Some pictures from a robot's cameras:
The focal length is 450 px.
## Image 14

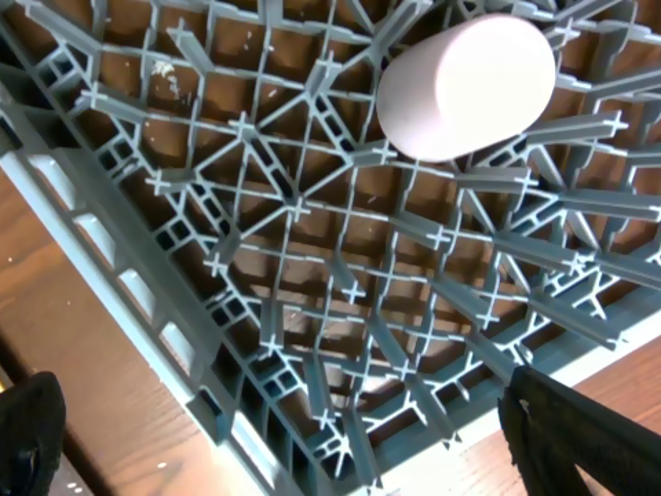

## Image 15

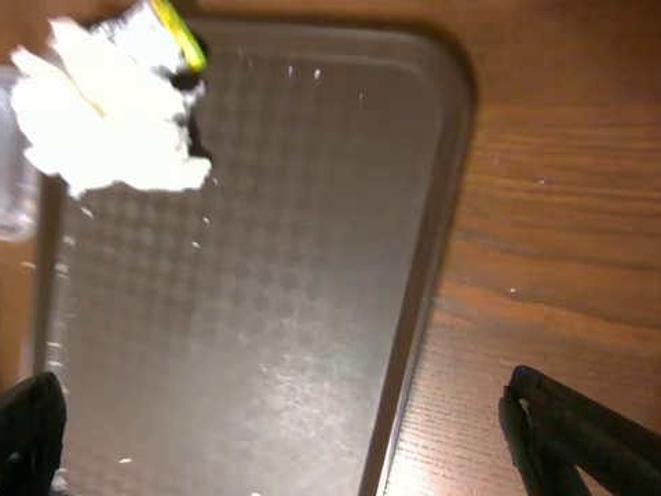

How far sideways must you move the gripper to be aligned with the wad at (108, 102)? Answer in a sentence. It comes to 11.5 cm left.
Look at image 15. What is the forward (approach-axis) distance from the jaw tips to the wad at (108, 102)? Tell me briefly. Roughly 24.0 cm ahead of the tips.
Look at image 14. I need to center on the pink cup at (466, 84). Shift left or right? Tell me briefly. Right, that's it.
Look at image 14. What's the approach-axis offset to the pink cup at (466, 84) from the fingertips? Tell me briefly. About 15.0 cm.
